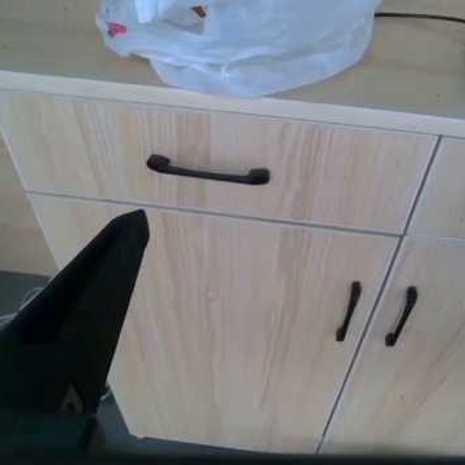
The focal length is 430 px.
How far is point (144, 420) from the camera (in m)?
0.95
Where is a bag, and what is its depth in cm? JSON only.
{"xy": [227, 47], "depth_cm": 36.4}
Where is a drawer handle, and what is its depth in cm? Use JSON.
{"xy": [159, 163], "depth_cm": 45.1}
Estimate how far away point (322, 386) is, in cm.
77.6
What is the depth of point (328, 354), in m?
0.70
